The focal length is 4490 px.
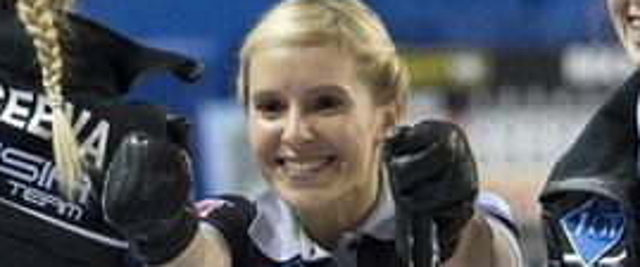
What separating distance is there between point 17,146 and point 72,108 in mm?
107

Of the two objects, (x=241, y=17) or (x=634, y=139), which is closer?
(x=634, y=139)

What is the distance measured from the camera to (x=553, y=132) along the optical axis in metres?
22.8

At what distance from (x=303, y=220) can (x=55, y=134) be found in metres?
0.73

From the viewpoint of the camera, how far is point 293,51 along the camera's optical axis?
24.0 ft

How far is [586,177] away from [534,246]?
11.6m

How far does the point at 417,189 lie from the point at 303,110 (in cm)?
102

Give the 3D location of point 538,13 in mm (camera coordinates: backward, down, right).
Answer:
(-23858, -638, 1162)

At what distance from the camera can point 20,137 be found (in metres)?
6.96

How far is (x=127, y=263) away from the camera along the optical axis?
7.11 meters

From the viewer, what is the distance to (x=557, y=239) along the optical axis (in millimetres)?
6716

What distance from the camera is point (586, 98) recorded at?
75.6 ft

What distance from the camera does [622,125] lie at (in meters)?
6.72

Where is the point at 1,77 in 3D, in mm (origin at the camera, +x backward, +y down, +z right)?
(-6987, -87, -497)

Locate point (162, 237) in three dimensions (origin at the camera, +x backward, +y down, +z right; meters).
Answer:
(-6.40, 0.15, -0.22)

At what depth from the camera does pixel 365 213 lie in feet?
24.2

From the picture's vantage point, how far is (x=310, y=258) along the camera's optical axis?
7.24m

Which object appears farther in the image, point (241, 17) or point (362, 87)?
point (241, 17)

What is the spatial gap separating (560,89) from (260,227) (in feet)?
51.9

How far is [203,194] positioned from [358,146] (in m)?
14.6

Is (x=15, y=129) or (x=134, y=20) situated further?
(x=134, y=20)
